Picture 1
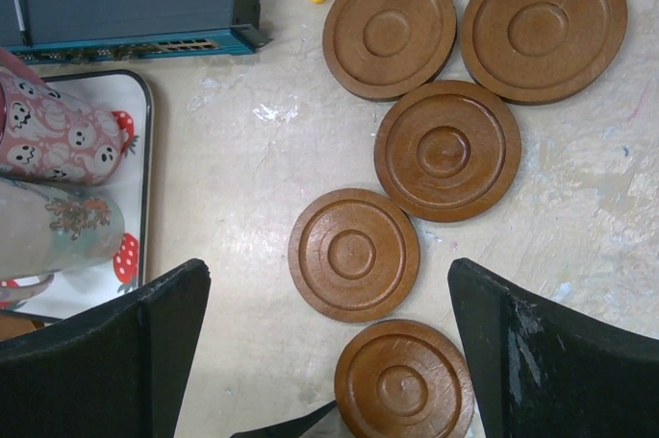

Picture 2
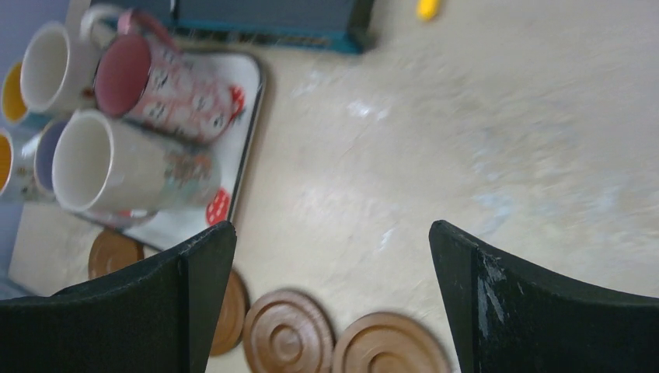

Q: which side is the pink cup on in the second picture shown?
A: Left.
